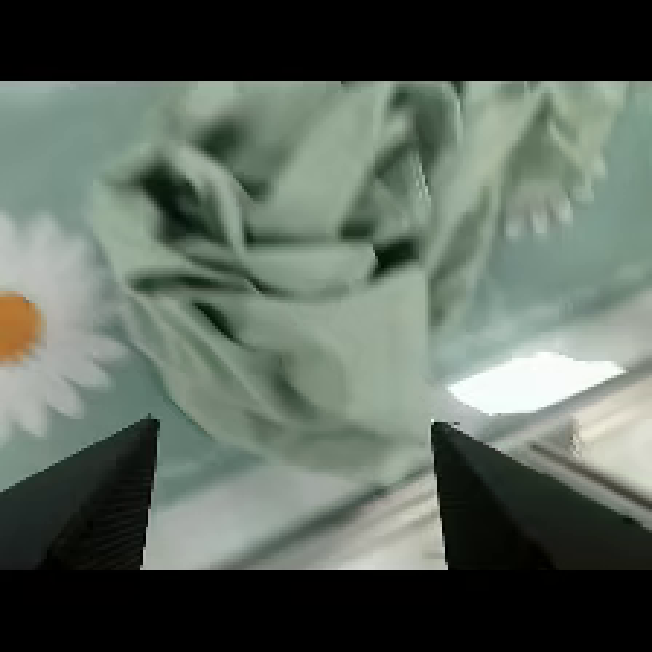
| further back: the spot at (71, 187) or the spot at (554, 199) | the spot at (554, 199) |
| camera-to-spot at (27, 141) distance | 13.3 in |
| estimated depth of the spot at (269, 406) | 15.3 in |
| the spot at (574, 371) depth | 18.4 in |
| the spot at (149, 257) depth value | 14.2 in |
| Distance (the spot at (149, 257), the spot at (27, 141)) | 3.1 in |
